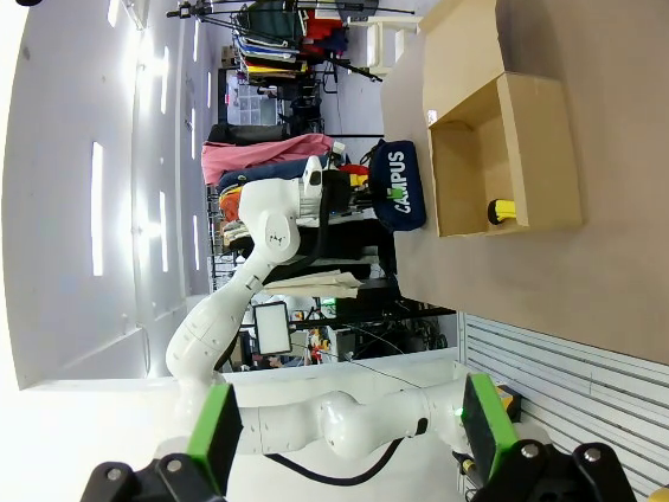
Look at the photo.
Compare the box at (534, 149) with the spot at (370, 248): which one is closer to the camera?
The box at (534, 149).
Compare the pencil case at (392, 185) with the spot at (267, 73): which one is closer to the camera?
The pencil case at (392, 185).
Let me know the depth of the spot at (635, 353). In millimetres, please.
360 mm.
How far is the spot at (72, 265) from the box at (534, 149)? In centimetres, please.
298.9 cm.
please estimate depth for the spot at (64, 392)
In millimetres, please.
1722 mm.
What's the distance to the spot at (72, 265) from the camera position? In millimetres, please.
2601 mm.
